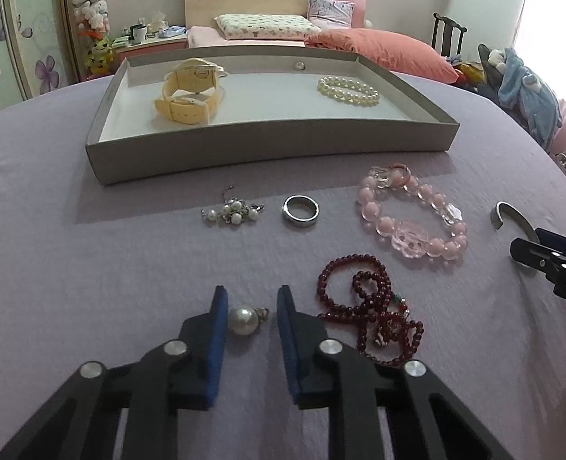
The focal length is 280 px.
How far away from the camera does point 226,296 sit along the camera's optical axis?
11.3 centimetres

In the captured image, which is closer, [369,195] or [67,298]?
[67,298]

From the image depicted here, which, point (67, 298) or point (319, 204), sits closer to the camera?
point (67, 298)

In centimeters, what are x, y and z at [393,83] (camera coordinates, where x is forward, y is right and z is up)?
(30.8, 14.9, 18.9)

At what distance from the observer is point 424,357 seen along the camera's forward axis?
12.2 cm

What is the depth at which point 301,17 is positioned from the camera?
5.455ft

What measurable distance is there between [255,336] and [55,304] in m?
0.11

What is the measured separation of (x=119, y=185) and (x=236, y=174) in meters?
0.08

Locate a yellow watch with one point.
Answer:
(188,96)

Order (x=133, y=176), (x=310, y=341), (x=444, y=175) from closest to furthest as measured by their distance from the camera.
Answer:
1. (x=310, y=341)
2. (x=133, y=176)
3. (x=444, y=175)

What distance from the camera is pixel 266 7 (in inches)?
64.16

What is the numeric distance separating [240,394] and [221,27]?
6.468 feet

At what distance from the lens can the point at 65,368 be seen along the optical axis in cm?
9.0

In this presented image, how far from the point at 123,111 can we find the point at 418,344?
306 mm

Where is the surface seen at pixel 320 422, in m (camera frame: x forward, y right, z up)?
(0.099, 0.018, -0.082)

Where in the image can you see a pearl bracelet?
(347, 90)

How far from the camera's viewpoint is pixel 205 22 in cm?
157.2

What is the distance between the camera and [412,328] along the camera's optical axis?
0.425 ft

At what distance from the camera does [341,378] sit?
0.07 m
